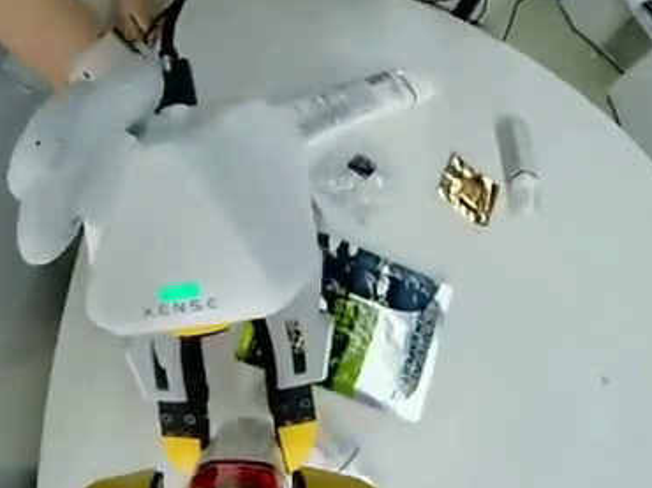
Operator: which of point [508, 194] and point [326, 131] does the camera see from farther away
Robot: point [508, 194]
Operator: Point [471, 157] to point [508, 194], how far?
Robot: 2.2 inches
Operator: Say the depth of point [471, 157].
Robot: 15.0 inches
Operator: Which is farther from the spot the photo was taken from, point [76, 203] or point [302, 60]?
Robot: point [302, 60]
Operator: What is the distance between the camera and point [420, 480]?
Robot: 10.5 inches
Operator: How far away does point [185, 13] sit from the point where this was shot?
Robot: 14.1 inches
